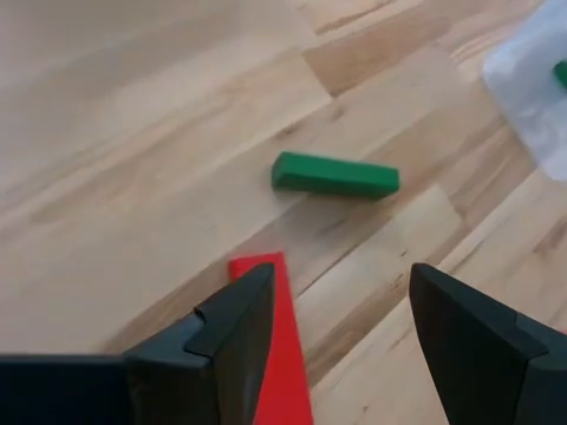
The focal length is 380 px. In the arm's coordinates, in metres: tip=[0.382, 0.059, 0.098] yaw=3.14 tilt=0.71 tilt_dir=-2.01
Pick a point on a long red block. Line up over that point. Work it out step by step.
Long red block: pixel (279, 355)
Where the gripper would land: (265, 303)
Offset right in the picture ≈ 0.005 m
Offset up in the picture ≈ -0.026 m
Picture right, in the arm's axes = (cos(yaw), sin(yaw)) = (cos(3.14), sin(3.14)) = (-1.000, 0.002)
Picture up, in the arm's axes = (-sin(yaw), cos(yaw)) = (-0.002, -1.000)
Move = offset right * picture right + offset up * picture up = 0.005 * (-1.000, 0.002) + (-0.026) * (-0.002, -1.000) = (-0.005, 0.026) m
Goal = tip + move = (0.382, 0.059) + (-0.005, 0.026) = (0.377, 0.085) m
Distance to move = sqrt((-0.005)^2 + 0.026^2) = 0.026 m
Already lined up (within 0.02 m)? 0.026 >= 0.02, so no
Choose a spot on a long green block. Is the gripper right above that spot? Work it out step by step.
Long green block: pixel (336, 176)
Where the gripper would land: (265, 303)
Offset right in the picture ≈ 0.032 m
Offset up in the picture ≈ 0.069 m
Picture right, in the arm's axes = (cos(yaw), sin(yaw)) = (cos(3.14), sin(3.14)) = (-1.000, 0.002)
Picture up, in the arm's axes = (-sin(yaw), cos(yaw)) = (-0.002, -1.000)
Move = offset right * picture right + offset up * picture up = 0.032 * (-1.000, 0.002) + 0.069 * (-0.002, -1.000) = (-0.032, -0.069) m
Goal = tip + move = (0.382, 0.059) + (-0.032, -0.069) = (0.350, -0.010) m
Distance to move = sqrt((-0.032)^2 + (-0.069)^2) = 0.076 m
Lined up (within 0.02 m)? 0.076 >= 0.02, so no
